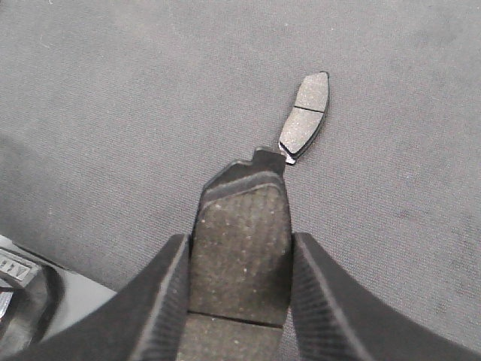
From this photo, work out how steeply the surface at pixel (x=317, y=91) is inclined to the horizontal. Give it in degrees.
2°
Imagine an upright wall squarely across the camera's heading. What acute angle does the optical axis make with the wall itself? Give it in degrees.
22°
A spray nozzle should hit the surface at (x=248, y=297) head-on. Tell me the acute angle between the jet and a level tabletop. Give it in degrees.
62°
